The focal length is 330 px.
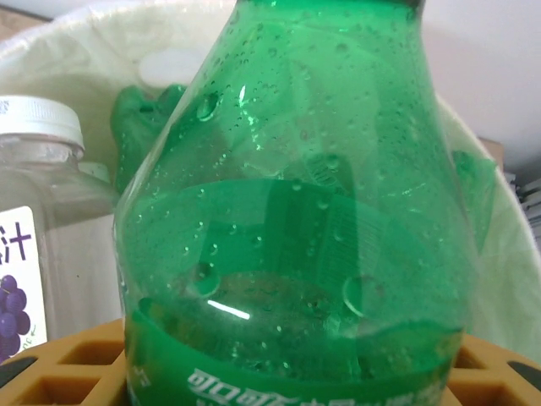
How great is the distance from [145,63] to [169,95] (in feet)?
0.064

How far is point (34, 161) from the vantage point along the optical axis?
137 mm

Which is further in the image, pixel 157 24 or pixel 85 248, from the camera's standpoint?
pixel 157 24

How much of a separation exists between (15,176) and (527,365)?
0.536 ft

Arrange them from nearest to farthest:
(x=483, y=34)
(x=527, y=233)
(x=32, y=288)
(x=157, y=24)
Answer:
(x=32, y=288) → (x=527, y=233) → (x=157, y=24) → (x=483, y=34)

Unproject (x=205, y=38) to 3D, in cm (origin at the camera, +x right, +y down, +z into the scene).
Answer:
(-3.2, -8.4, 17.1)

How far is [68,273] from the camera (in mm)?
123

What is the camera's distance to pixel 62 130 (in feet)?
0.471

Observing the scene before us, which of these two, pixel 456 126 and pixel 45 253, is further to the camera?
pixel 456 126

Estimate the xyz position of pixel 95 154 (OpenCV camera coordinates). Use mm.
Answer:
(-105, -28, 201)

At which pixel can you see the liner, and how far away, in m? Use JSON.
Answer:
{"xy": [76, 51], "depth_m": 0.151}

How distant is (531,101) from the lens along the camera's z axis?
43.9 centimetres

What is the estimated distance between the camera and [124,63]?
0.561 ft

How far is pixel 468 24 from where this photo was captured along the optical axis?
36.8 cm

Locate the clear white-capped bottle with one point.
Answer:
(42, 211)

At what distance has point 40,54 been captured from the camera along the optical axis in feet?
0.466

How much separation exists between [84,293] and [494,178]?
0.176m

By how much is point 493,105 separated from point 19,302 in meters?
0.556

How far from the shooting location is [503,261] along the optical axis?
0.144m
